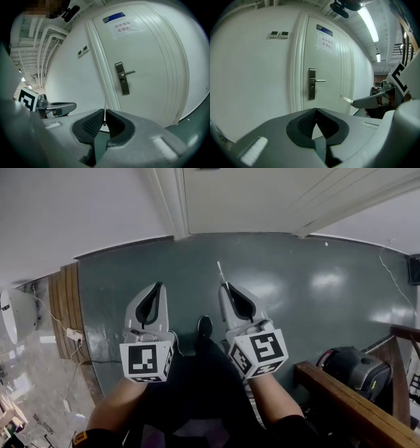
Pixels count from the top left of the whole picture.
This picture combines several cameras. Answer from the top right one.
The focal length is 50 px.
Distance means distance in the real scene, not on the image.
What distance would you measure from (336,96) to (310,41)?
0.775 meters

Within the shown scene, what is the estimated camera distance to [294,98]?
0.438 meters

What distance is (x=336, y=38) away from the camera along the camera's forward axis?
0.633 meters

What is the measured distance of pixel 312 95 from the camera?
0.532m

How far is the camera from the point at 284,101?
16.49 inches

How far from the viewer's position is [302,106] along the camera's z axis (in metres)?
0.501

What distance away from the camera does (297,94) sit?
458 millimetres

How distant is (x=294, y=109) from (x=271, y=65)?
0.457 meters

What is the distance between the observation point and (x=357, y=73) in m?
0.979

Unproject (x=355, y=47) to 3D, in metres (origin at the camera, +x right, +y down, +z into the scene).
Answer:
(1.043, -0.932, 0.940)

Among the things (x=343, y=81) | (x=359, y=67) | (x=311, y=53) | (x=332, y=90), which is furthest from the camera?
(x=359, y=67)

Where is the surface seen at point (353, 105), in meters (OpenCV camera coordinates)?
(0.119, 0.066, 0.132)

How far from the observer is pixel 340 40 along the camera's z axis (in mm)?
673

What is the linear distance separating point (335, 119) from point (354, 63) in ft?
4.178

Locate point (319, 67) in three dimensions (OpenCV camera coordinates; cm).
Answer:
(4.8, -18.7, 54.5)

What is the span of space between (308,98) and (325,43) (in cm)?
71.8

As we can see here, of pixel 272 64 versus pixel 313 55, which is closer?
pixel 272 64

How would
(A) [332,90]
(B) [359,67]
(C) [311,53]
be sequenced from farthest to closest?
(B) [359,67] → (A) [332,90] → (C) [311,53]

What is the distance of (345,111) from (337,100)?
447mm

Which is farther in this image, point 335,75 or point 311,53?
point 335,75

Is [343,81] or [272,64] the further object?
[343,81]

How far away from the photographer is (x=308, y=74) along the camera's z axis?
1.648 ft

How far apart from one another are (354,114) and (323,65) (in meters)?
1.640
